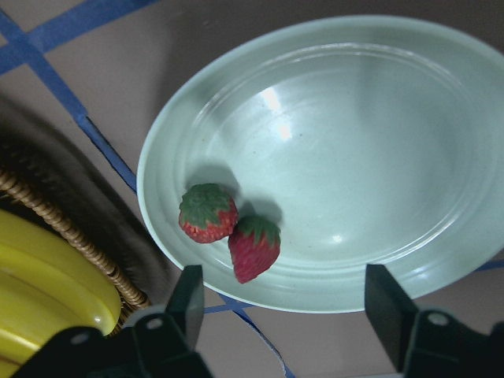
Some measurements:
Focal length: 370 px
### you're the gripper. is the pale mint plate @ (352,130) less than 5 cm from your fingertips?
Nope.

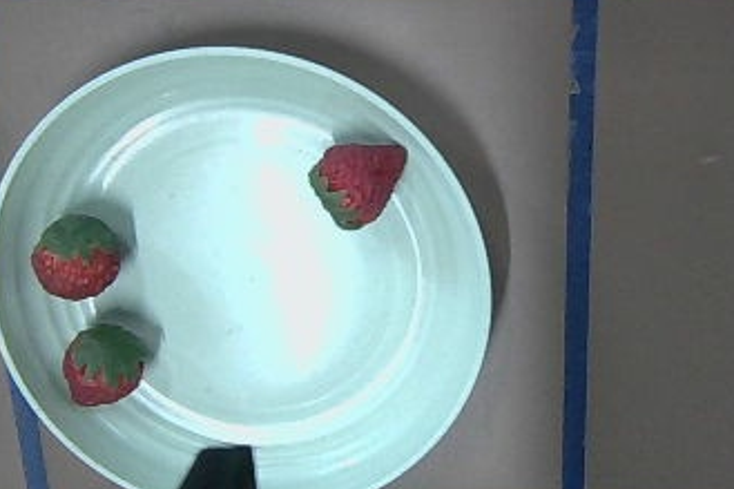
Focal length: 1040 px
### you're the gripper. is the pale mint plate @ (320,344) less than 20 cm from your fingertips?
Nope.

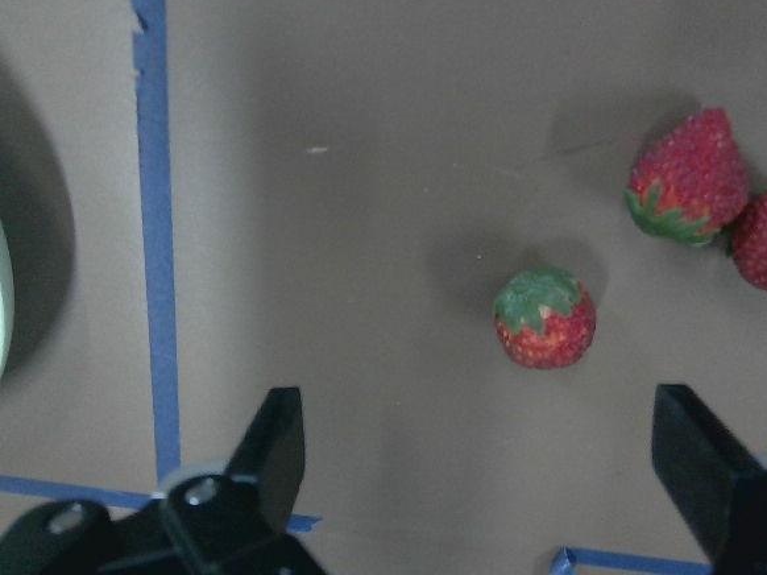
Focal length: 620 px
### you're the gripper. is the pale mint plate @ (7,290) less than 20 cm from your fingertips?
Yep.

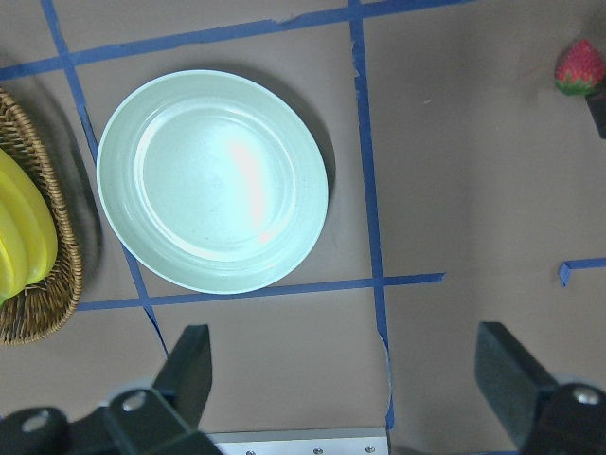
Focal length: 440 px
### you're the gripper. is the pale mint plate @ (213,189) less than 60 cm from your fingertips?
Yep.

